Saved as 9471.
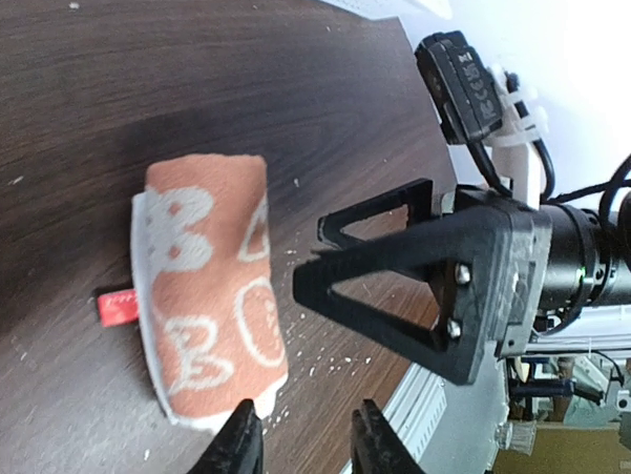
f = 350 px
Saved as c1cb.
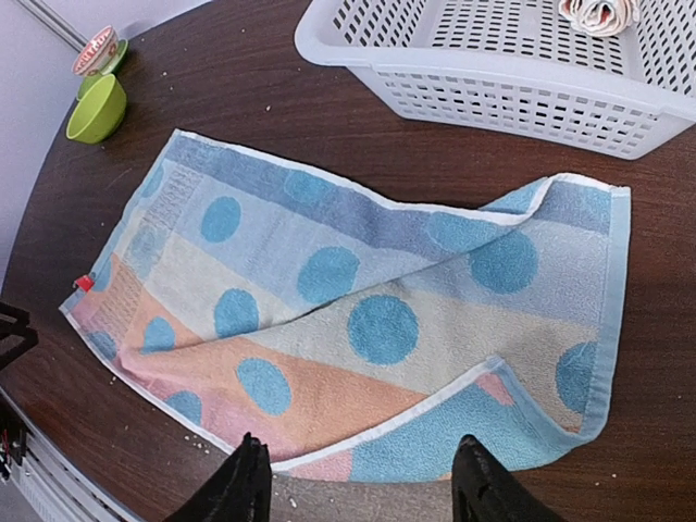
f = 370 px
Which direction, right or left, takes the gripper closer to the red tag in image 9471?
left
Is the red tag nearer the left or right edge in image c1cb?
left
